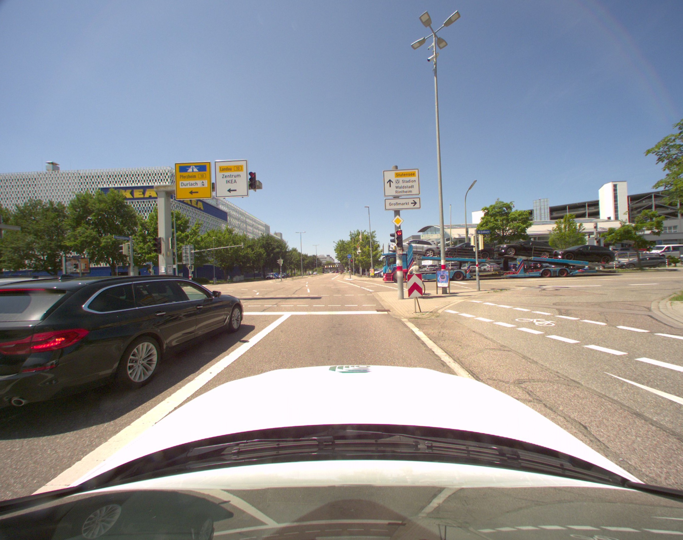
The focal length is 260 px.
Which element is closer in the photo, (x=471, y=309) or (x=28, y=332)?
(x=28, y=332)

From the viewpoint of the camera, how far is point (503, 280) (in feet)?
70.5

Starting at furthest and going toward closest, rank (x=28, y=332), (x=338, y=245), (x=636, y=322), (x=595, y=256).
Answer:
(x=338, y=245)
(x=595, y=256)
(x=636, y=322)
(x=28, y=332)

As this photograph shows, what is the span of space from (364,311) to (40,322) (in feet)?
24.8

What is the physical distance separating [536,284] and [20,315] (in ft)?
70.8

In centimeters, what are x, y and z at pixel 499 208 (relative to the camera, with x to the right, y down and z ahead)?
(1561, -603, 2605)

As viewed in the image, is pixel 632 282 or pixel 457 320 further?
pixel 632 282

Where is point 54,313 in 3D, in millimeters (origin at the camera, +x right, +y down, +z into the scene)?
(-2946, 447, 2581)

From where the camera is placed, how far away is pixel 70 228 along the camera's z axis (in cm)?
4924

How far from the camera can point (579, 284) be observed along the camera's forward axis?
16.3 meters

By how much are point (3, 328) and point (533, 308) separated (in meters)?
11.6

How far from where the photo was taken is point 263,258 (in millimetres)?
75132

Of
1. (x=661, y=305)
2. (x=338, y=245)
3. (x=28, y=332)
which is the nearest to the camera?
(x=28, y=332)

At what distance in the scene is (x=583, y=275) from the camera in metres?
23.8

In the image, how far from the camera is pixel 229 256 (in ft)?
201

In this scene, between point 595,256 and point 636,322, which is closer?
point 636,322

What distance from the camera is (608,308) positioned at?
27.1 ft

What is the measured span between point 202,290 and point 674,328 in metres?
10.5

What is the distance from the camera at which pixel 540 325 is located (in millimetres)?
6381

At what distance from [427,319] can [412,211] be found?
6.21m

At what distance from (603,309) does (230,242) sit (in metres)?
62.8

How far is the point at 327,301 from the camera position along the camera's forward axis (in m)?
12.1

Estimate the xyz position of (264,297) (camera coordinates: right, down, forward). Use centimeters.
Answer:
(-461, 160, 1444)
